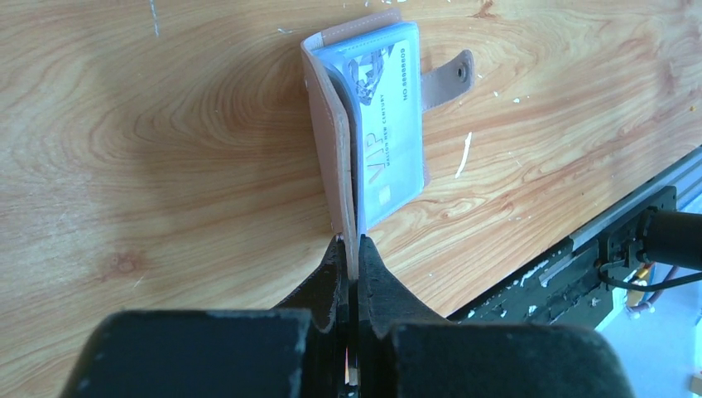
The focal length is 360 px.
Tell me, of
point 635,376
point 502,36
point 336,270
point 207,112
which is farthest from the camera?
point 635,376

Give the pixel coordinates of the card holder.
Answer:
(331,142)

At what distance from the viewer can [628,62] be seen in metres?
0.373

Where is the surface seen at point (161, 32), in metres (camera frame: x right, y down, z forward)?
(-0.079, -0.069, 0.143)

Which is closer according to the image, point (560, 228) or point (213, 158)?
point (213, 158)

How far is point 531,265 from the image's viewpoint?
31.8cm

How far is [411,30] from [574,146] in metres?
0.245

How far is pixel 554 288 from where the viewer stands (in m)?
0.341

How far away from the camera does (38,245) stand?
0.130m

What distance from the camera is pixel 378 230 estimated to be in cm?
21.6

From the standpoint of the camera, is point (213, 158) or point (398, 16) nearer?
point (213, 158)

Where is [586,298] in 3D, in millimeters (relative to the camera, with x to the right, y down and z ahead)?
(241, 100, 373)

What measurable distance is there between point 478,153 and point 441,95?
0.059 meters

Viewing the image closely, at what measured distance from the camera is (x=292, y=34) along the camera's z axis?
173 millimetres

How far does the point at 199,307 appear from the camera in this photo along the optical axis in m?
0.164

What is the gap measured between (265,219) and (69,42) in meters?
0.101

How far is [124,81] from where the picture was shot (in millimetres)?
139

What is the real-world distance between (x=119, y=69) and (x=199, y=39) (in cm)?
3.4
